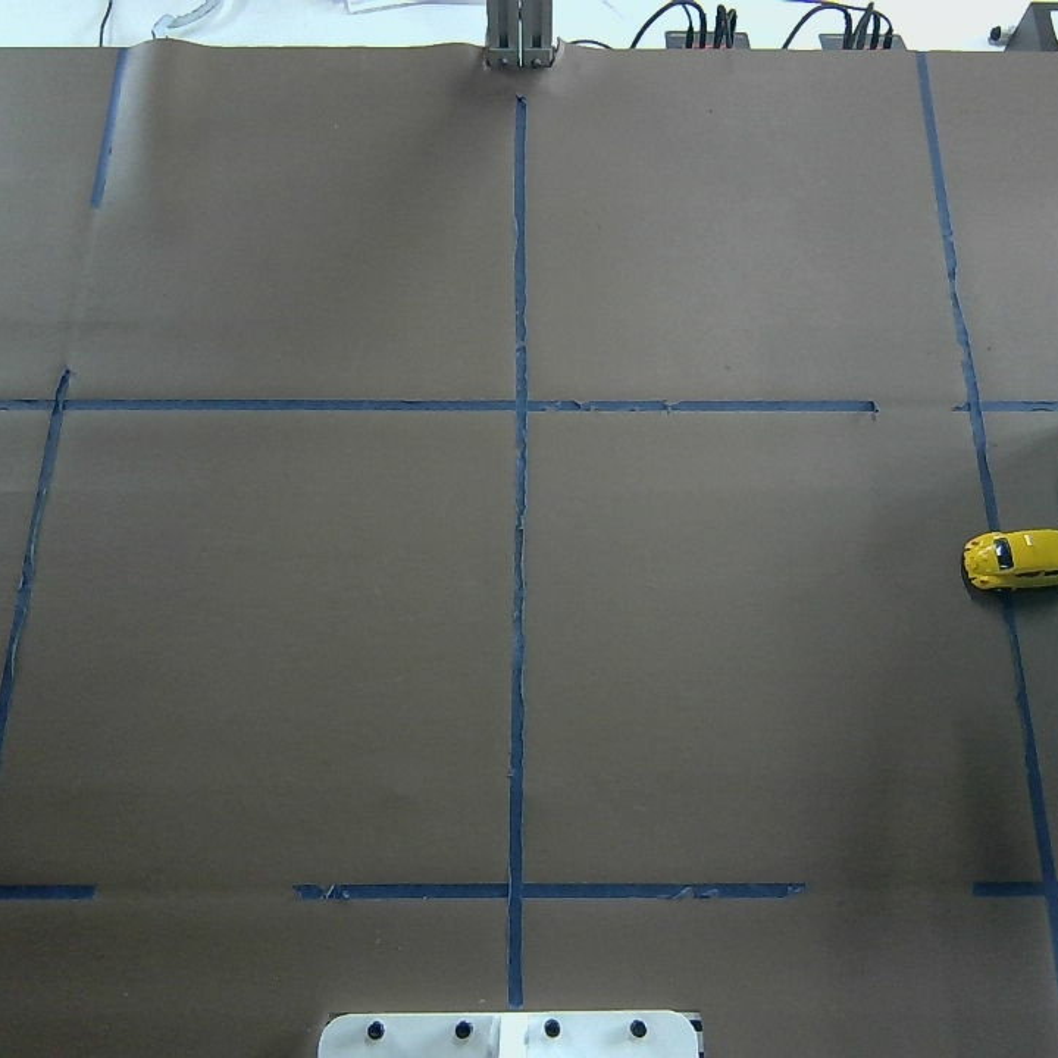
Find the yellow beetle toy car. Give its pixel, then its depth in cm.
(1010, 559), 81.1 cm
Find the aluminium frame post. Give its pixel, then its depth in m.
(517, 33), 0.993 m
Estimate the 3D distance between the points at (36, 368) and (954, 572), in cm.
80.6
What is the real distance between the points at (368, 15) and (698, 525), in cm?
75.9
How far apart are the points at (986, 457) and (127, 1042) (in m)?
0.810
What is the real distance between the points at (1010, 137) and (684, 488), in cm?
50.7
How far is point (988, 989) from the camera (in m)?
0.734
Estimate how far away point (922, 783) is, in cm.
78.9
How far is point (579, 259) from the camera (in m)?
0.952
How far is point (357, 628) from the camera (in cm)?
82.7
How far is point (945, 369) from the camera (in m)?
0.914
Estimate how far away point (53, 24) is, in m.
1.182
